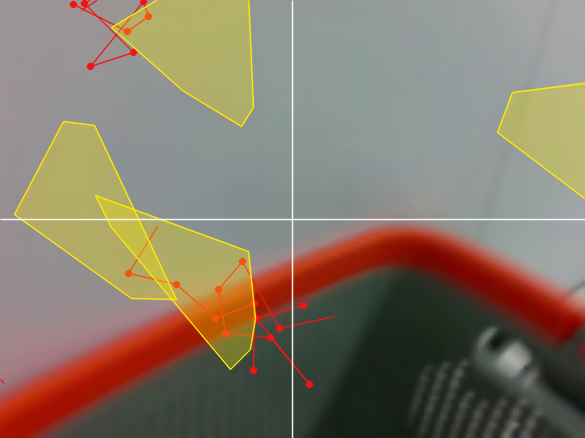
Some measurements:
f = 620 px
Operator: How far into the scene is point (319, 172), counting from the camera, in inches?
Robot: 13.3
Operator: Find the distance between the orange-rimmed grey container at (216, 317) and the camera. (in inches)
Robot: 12.6
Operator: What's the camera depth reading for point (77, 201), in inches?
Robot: 10.0
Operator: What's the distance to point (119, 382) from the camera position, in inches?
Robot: 11.6
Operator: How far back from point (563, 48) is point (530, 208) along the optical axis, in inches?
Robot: 3.6
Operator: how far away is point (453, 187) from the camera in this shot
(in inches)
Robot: 17.1
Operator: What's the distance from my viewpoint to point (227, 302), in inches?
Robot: 12.8
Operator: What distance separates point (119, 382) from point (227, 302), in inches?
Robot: 2.6
